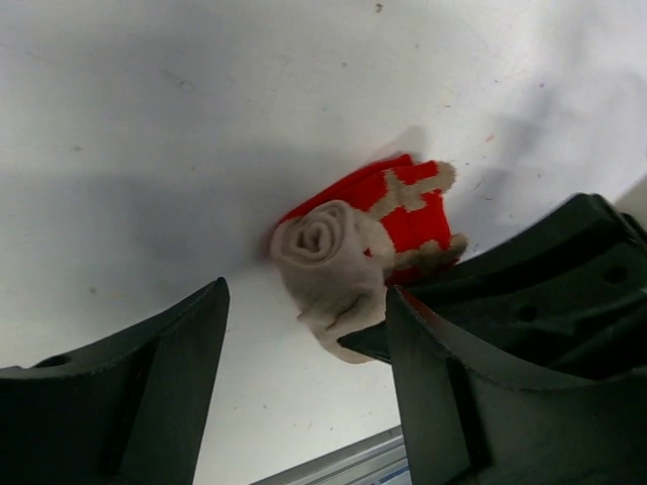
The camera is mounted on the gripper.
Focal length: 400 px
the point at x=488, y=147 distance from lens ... 8.5 inches
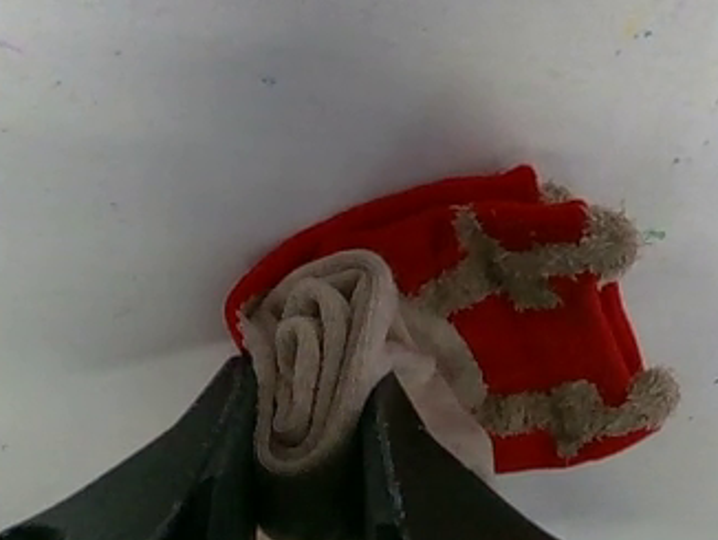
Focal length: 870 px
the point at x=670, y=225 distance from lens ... 7.2 inches
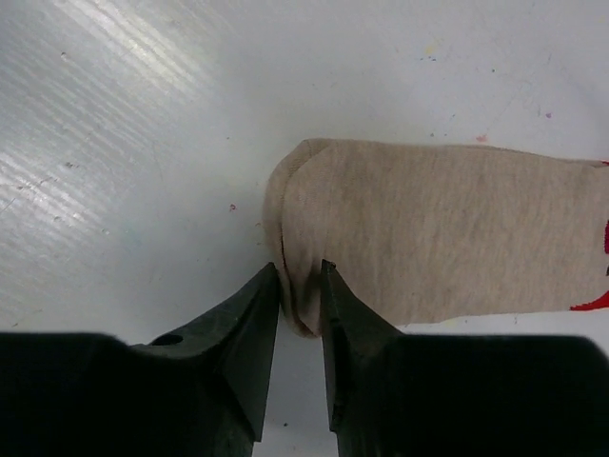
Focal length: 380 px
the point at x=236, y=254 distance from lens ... 5.7 inches
